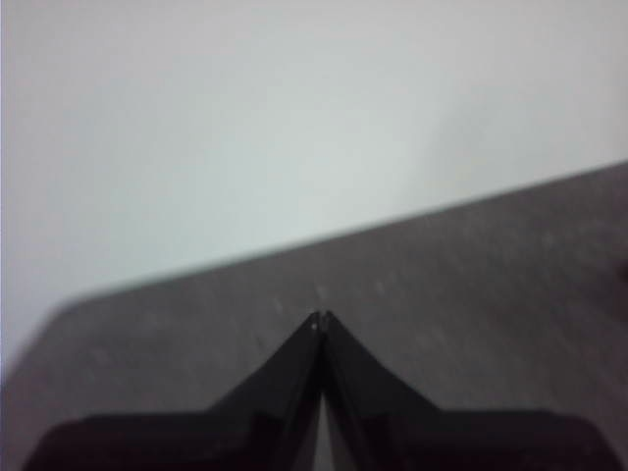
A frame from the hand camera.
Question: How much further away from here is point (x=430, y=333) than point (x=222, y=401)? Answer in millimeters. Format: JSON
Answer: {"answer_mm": 437}

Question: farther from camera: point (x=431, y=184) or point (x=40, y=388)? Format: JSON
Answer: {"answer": "point (x=431, y=184)"}

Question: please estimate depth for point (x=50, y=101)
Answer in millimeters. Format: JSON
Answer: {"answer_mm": 662}

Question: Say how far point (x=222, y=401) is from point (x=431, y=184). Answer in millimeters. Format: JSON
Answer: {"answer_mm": 785}

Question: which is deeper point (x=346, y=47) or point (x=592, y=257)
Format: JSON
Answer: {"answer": "point (x=346, y=47)"}

